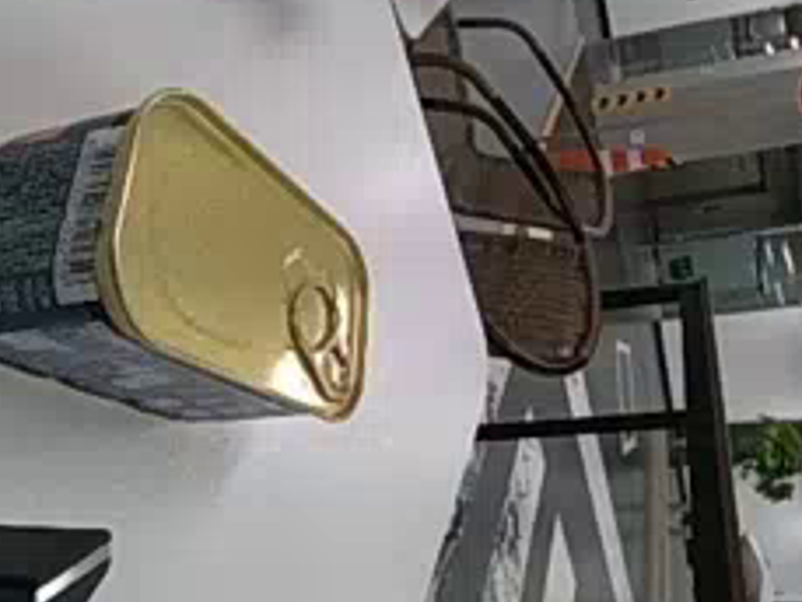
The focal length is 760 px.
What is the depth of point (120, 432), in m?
0.193
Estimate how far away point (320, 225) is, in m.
0.208
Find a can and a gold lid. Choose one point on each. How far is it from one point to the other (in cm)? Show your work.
Can: pixel (145, 274), depth ≈ 14.2 cm
Gold lid: pixel (232, 274), depth ≈ 16.9 cm
Difference in the image plane ≈ 0.8 cm
Depth difference = 16.9 - 14.2 = 2.7 cm
Total distance = sqrt(difference in the image plane^2 + depth difference^2) = sqrt(0.8^2 + 2.7^2) = 2.8 cm
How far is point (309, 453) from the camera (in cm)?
27.9
